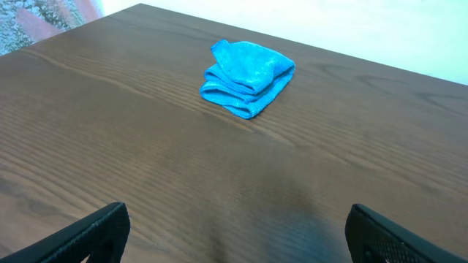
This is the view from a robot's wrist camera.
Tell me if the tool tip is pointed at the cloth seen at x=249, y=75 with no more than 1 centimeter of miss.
no

